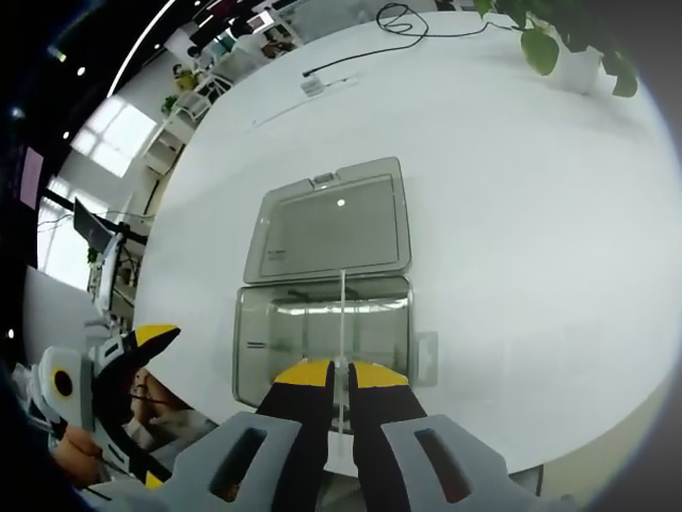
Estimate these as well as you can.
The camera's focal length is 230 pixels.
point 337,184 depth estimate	0.23 m.
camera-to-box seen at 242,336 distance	0.20 m.
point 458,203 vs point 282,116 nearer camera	Point 458,203.
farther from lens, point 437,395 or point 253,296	Point 253,296.
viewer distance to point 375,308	0.19 m.
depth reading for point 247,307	0.21 m.
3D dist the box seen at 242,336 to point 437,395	0.19 m.
